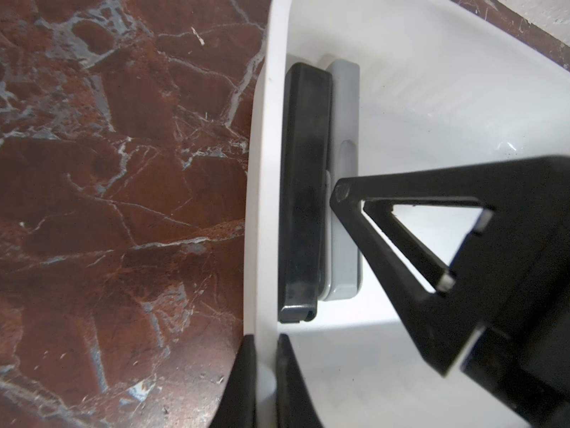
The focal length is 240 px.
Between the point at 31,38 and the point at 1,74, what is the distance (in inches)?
0.92

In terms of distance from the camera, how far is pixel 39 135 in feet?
0.367

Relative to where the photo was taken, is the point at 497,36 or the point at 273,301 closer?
the point at 273,301

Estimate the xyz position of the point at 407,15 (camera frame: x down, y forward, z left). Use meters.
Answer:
(-0.107, 0.144, -0.070)

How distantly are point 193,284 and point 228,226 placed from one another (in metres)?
0.039

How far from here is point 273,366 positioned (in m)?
0.081

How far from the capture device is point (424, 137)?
0.228m

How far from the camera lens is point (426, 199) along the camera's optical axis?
96 millimetres

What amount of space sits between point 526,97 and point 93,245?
0.339 metres

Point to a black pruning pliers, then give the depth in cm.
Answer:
[302,186], 13.7 cm

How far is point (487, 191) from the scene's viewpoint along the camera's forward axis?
0.079 meters

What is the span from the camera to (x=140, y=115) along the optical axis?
0.439 ft

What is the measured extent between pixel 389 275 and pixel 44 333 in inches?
6.47

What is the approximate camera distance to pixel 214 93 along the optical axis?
0.154 meters

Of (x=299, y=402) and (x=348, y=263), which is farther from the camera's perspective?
(x=348, y=263)

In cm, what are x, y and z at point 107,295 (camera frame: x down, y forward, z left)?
(4.1, 12.1, 9.6)

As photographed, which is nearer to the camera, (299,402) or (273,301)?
(299,402)

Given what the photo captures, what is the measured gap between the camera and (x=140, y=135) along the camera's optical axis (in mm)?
133
